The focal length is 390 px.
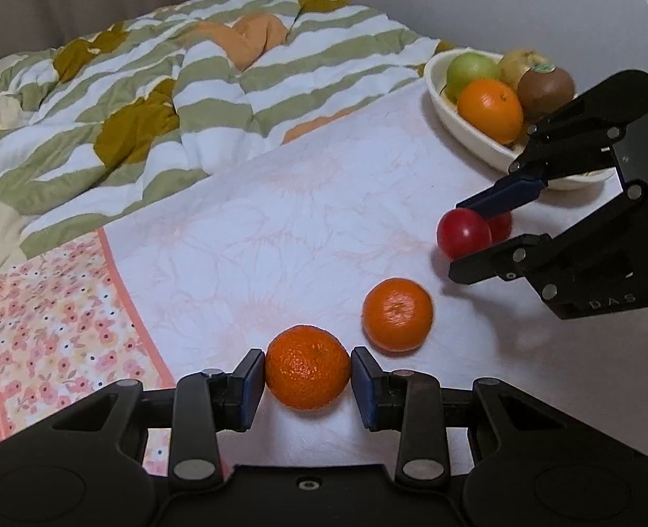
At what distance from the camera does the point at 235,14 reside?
839 mm

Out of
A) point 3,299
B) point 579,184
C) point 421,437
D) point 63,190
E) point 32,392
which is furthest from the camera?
point 63,190

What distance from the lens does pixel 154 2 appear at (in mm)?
963

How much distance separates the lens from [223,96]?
0.562m

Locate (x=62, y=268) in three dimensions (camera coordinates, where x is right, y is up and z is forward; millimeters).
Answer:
(-188, -3, 235)

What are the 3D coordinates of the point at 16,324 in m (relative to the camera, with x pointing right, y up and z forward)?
(-0.201, -0.039, 0.194)

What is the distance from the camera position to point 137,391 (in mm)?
90

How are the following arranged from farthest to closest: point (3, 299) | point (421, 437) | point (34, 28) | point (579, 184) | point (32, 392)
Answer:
1. point (34, 28)
2. point (579, 184)
3. point (3, 299)
4. point (32, 392)
5. point (421, 437)

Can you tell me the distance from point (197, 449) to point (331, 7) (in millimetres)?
1084

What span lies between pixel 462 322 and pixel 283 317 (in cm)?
10.2

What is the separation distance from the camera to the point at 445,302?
0.219 m

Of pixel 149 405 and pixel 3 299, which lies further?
pixel 3 299

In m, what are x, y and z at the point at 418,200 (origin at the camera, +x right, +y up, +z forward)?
(0.065, 0.043, 0.262)

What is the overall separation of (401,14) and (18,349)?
3.961 ft

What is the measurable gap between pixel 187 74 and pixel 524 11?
771 millimetres

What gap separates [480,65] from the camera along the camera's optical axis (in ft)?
0.968

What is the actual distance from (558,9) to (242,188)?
859 millimetres

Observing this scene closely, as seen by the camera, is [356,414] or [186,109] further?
[186,109]

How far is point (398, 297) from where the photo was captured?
0.607ft

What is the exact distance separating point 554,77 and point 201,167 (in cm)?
41.6

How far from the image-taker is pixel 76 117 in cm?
59.4

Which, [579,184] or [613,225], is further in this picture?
[579,184]

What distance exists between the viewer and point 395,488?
0.057m
